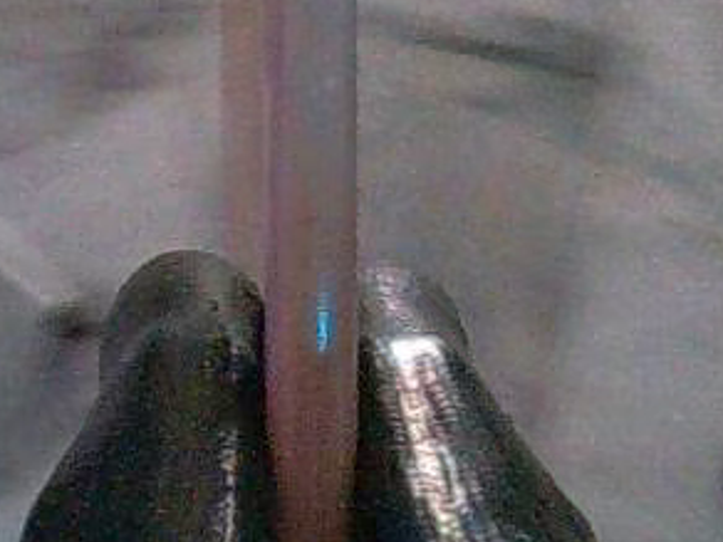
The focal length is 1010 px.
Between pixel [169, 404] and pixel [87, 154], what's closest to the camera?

Between pixel [169, 404] and pixel [87, 154], the one closer to the camera is pixel [169, 404].

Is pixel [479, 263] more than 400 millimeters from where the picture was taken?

Yes.

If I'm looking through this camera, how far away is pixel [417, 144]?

The distance from the camera to pixel [417, 144] is 860 millimeters.

